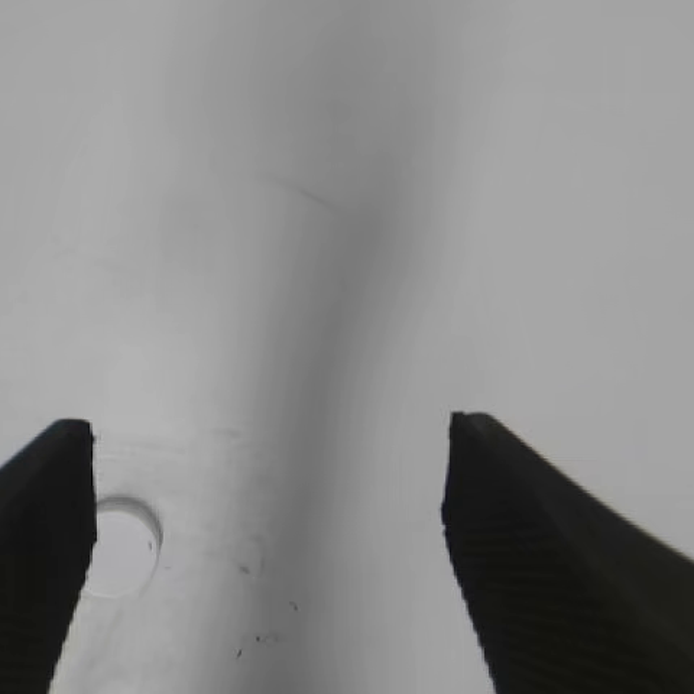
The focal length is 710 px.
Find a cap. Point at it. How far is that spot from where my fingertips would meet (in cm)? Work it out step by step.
Where the fingertips would meet: pixel (273, 469), depth ≈ 12.1 cm
Cap: pixel (123, 547), depth ≈ 31.6 cm
Ahead = object depth − fingertip depth = 31.6 − 12.1 = 19.5 cm
Right of the fingertips ≈ -6.9 cm
Down from the fingertips ≈ 7.5 cm
Straight-line distance = √(ahead² + right² + down²) = √(19.5² + (-6.9)² + 7.5²) = 22.0 cm
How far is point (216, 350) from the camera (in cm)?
31.5
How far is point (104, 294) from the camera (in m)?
0.31
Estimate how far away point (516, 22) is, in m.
0.32
